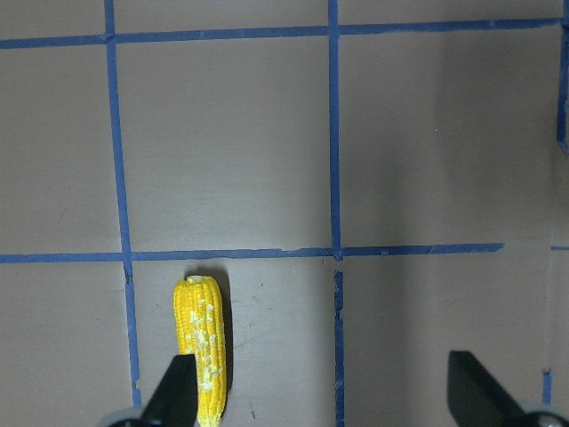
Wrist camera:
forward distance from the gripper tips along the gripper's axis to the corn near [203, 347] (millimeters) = 254
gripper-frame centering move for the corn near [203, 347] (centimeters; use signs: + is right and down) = [-10, 11]
